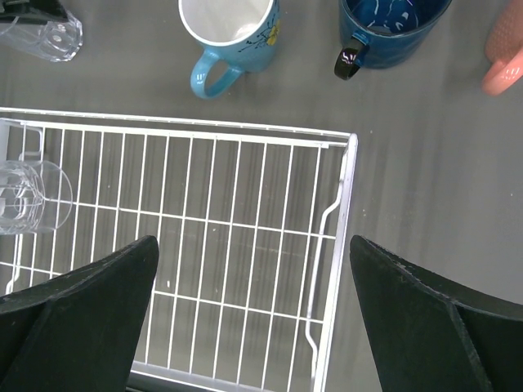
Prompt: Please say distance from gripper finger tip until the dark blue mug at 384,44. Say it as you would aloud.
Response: two hundred twenty-two millimetres

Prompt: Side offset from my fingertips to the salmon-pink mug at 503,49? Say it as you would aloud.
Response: two hundred fifteen millimetres to the right

